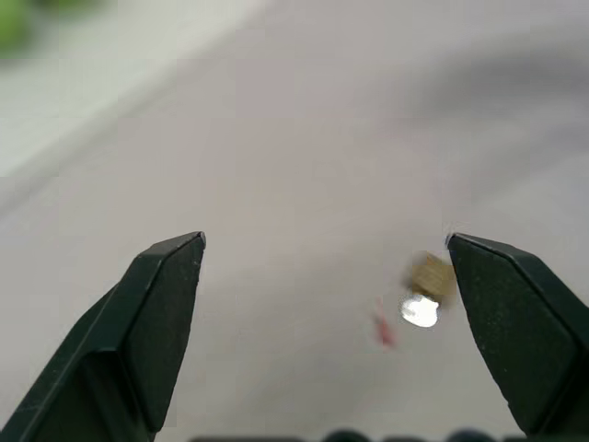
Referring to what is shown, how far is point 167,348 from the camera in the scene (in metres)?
0.074

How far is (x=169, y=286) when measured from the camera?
0.248ft

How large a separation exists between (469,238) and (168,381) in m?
0.078

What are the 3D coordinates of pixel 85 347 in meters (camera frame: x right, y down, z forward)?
(-0.033, 0.020, 0.058)

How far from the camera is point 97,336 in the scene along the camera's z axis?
2.32 inches

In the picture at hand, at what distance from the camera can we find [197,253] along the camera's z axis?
0.098m

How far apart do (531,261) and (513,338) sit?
0.016m

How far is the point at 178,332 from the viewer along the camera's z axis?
0.080 meters

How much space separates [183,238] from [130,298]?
29 mm

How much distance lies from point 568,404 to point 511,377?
1.2 centimetres

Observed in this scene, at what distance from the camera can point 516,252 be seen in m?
0.078

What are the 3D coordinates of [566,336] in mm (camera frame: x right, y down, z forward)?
(46, 19, 61)

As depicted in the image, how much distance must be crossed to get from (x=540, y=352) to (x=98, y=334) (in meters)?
0.077

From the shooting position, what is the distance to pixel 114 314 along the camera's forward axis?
62mm

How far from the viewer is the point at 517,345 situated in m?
0.072

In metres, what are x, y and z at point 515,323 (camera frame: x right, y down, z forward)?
(0.045, 0.020, 0.072)

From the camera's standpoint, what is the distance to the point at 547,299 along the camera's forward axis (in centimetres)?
6.6
